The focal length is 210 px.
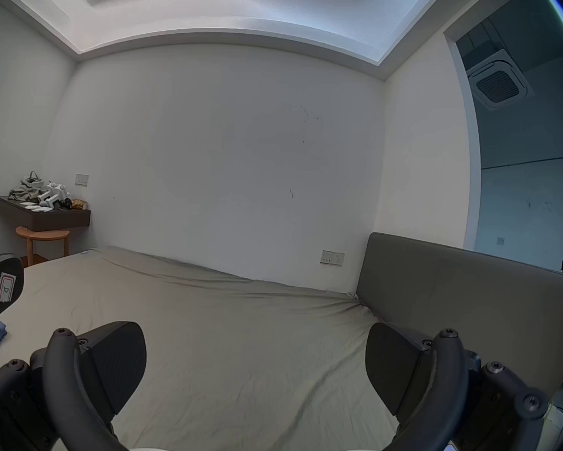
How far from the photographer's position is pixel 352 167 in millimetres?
1503

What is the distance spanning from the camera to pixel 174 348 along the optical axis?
1.815 feet

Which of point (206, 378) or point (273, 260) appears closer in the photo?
point (206, 378)

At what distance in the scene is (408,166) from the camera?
120.5cm

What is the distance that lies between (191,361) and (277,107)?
1.594m

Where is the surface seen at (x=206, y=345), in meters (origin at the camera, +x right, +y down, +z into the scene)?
(-0.252, 0.423, 0.625)

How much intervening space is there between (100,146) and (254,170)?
138.3 cm

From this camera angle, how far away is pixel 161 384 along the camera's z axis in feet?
1.264

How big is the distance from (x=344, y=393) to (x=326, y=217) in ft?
3.799

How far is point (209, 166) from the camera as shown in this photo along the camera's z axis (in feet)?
4.533

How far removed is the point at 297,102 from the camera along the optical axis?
1424 millimetres

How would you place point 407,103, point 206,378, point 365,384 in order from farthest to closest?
point 407,103 → point 365,384 → point 206,378

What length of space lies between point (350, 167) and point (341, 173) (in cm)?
8.9

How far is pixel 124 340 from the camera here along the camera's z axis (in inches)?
2.49

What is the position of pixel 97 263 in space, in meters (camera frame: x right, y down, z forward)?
(-1.107, 0.235, 0.928)

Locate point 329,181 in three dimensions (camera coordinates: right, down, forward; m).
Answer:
(0.355, -0.319, 1.488)

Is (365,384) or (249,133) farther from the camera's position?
(249,133)

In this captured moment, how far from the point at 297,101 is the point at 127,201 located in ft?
4.991

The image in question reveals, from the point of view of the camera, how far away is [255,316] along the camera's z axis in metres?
0.925

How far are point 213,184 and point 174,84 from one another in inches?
37.10

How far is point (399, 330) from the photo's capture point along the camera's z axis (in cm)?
7.5

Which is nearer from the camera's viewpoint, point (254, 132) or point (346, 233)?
point (254, 132)

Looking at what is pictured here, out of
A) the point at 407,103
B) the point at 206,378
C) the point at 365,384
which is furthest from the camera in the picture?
the point at 407,103
